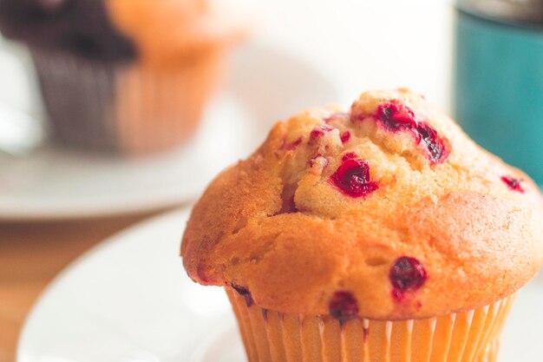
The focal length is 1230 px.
Q1. Can you see whether the pleated paper cupcake liner seen at (124, 102) or the cranberry piece seen at (415, 126) is farther from the camera?
A1. The pleated paper cupcake liner.

